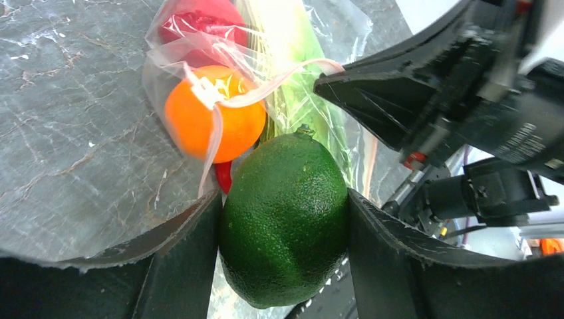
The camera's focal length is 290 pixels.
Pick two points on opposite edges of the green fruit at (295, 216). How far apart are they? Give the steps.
Real size ≈ 5.4 cm
Opposite edges: (221, 219), (347, 214)
Apparent size = √((347 - 221)² + (219 - 214)²) = 126 px
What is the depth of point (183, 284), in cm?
8.8
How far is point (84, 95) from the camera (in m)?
0.218
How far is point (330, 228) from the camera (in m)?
0.118
